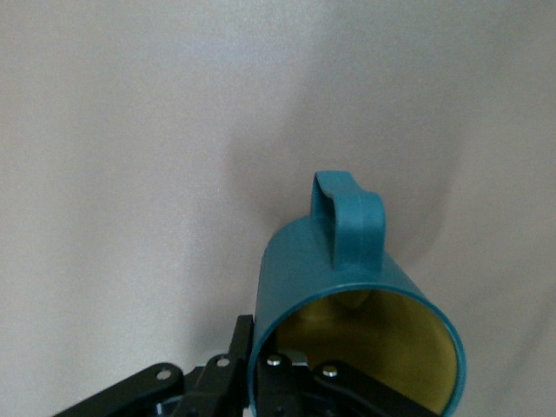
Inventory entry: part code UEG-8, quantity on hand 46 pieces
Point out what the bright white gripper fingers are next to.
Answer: The gripper fingers are black, not white, and they are at the opening of a mug.
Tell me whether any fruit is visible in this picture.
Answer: No, there is no fruit in view.
I'd like to know the distance between the spot at pixel column 209, row 185 and the spot at pixel column 462, row 228. Measure in mm.
Answer: Approximately 153 mm.
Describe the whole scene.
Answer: A teal mug with a yellowish interior lies on its side on a plain, pale grey surface, with its open end facing the camera. Black gripper fingers with silvery screws reach in from the bottom edge, partly in front of the mug's opening. Soft shadows fall across the surface behind the mug.
Give me the range from the camera to the teal cup at column 347, row 313. Measure in mm.
Answer: Roughly 204 mm from the viewpoint.
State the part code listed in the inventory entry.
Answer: The part code listed is UEG-8.
Depth order question: does the spot at pixel column 37, row 104 come after the spot at pixel column 208, row 340 going away from the camera? Write 1 for yes and 0 for no.
Answer: 0
Estimate the true distance between the teal cup at column 347, row 313 and the spot at pixel column 190, row 178. Measure in mm.
Answer: They're about 124 mm apart.
